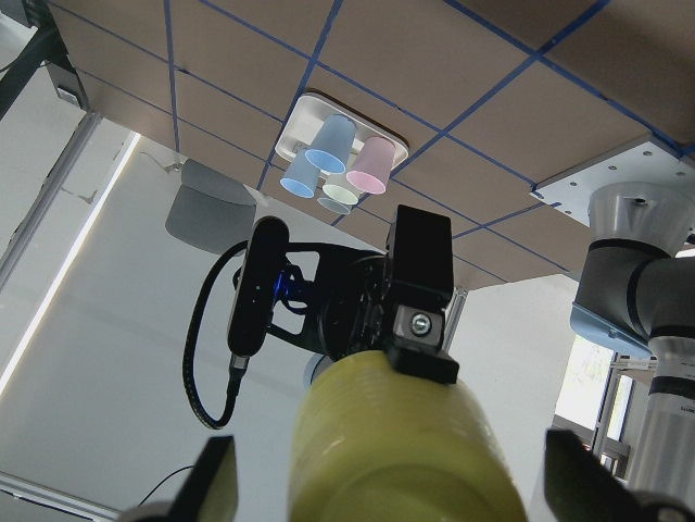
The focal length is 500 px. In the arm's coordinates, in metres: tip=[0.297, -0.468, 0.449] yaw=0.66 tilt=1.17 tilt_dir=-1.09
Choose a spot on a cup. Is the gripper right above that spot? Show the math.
Cup: at (401, 446)
Where the gripper would land: (387, 444)
Gap right in the image ≈ 0.004 m
Gap up in the image ≈ 0.001 m
Image right, in the arm's axes = (cos(yaw), sin(yaw)) = (cos(0.66), sin(0.66)) = (0.790, 0.613)
Image up, in the arm's axes = (-sin(yaw), cos(yaw)) = (-0.613, 0.790)
Move = gap right · image right + gap up · image up = 0.004 · (0.790, 0.613) + 0.001 · (-0.613, 0.790) = (0.003, 0.003) m
New position = tip + move = (0.297, -0.468) + (0.003, 0.003) = (0.300, -0.465) m
Distance to move = √(0.003² + 0.003²) = 0.004 m
Lined up (within 0.02 m)? 0.004 < 0.02, so yes
